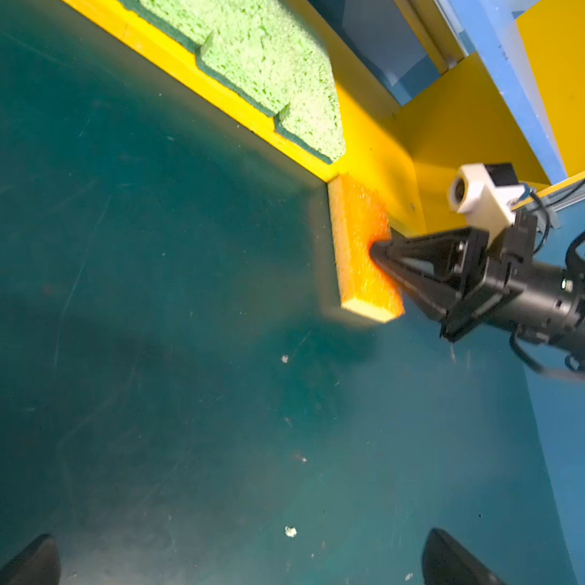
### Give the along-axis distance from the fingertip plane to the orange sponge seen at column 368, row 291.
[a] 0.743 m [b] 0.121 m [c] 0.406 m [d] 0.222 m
d

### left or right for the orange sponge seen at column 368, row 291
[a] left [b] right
b

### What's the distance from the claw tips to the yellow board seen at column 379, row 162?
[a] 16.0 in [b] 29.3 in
a

